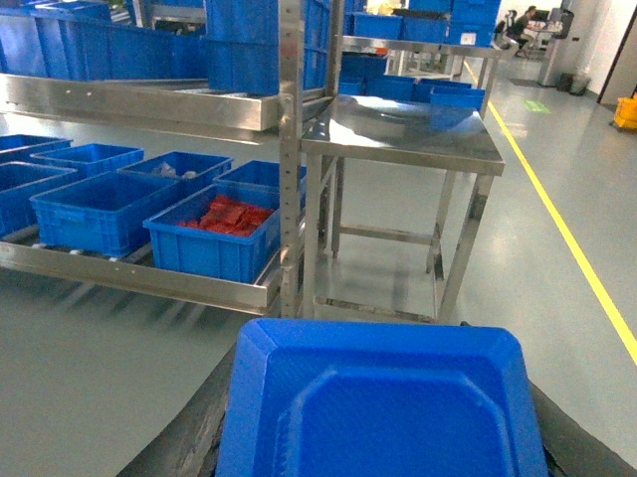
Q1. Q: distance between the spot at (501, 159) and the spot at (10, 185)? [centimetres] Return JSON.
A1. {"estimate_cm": 190.9}

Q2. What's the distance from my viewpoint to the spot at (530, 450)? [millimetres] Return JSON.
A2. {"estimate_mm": 64}

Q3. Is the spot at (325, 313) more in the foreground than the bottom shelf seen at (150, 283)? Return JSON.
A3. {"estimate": false}

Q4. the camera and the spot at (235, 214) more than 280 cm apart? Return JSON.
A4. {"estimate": false}

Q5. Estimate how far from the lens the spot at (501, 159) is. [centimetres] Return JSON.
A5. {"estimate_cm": 105.2}

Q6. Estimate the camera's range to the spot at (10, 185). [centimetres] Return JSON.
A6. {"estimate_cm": 169.5}

